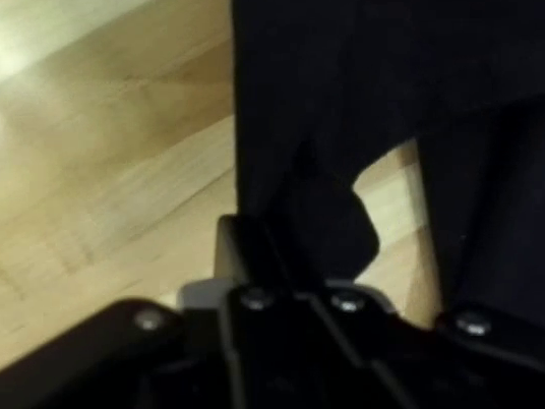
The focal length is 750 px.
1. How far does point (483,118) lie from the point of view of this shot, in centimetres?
Approximately 30.5 cm
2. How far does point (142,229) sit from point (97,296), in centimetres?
Approximately 3.2 cm
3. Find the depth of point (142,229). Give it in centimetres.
Approximately 28.8 cm
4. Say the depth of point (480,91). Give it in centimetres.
Approximately 29.5 cm
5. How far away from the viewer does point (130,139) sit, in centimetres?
Approximately 27.9 cm
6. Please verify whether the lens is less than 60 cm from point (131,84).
Yes
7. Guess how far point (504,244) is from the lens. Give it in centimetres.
Approximately 31.0 cm
